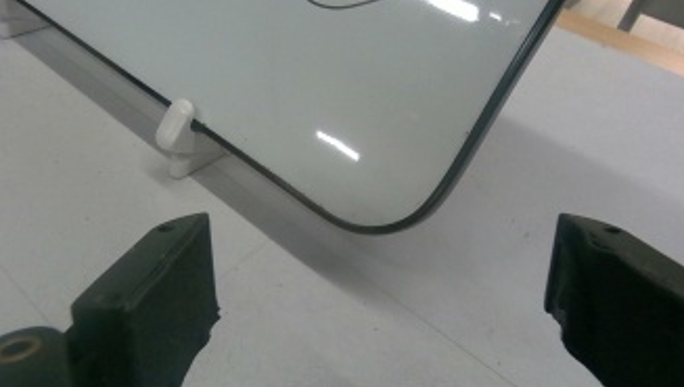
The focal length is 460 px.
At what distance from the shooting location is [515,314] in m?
0.18

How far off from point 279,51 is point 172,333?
131 millimetres

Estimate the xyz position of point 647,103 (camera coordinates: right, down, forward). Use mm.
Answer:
(199, -59, 298)

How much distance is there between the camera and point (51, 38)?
0.28 m

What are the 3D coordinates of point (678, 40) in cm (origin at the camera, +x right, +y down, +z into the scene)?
(112.8, -51.1, 154.0)

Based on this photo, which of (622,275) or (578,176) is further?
(578,176)

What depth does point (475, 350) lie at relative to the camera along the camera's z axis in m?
0.17

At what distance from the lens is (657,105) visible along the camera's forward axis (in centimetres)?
29.9

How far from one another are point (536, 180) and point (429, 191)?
0.11 metres

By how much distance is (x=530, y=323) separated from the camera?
0.17 meters

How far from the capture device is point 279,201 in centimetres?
20.6

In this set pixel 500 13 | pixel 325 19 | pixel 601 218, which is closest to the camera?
pixel 500 13

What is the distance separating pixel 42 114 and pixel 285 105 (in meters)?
0.14

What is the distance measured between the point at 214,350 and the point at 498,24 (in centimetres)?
14.4

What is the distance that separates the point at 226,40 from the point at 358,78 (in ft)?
0.21

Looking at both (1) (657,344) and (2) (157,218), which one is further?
(2) (157,218)

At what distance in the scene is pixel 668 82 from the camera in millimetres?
320

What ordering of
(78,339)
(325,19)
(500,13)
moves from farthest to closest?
1. (325,19)
2. (500,13)
3. (78,339)

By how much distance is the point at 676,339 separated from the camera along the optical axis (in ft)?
0.21

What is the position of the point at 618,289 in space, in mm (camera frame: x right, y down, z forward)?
(46, 16, 75)

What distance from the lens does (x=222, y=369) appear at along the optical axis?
0.15 meters

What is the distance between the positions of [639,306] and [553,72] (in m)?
0.28
